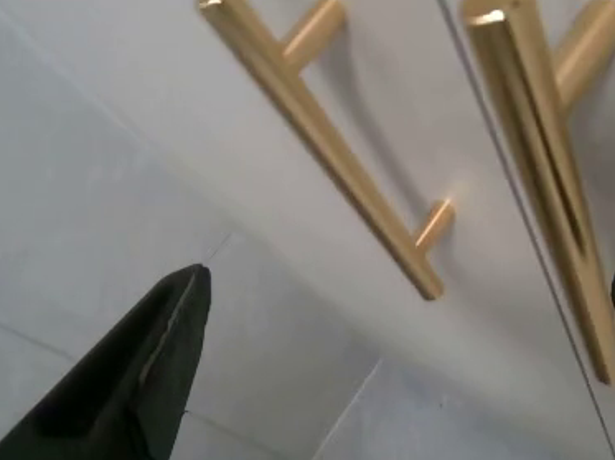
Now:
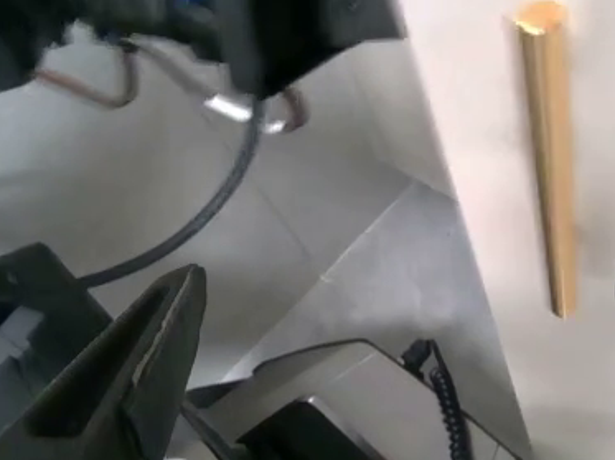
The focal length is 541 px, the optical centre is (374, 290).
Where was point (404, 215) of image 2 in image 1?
[386, 384]
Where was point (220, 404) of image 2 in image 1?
out of view
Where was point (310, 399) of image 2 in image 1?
out of view
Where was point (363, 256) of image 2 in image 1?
[347, 442]
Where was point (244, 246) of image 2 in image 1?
out of view
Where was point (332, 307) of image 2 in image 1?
out of view
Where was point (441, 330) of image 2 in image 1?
out of view
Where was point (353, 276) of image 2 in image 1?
out of view
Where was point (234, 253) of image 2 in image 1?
out of view
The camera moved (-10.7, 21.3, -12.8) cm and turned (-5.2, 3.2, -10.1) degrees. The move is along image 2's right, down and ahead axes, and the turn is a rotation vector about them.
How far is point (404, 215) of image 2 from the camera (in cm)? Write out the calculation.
In image 1: (386, 384)
Lens distortion: small
Without the rotation = (386, 384) rotated by (5.2, -3.2, 10.1) degrees = (344, 332)
Disparity in y = 332 - 215 = 117 px
Pixels from centre = 332 - 290 = 42 px
Depth = (focal length × move down - pixels from centre × move ahead) / disparity = (541 × 21.3 - 42 × (-12.8)) / 117 = (11523.3 - (-537.6)) / 117 = 12060.9 / 117 = 103.1 cm
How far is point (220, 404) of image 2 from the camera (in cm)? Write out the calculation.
In image 1: out of view, so can't triangulate
Depth by eye ≈ 74.8 cm
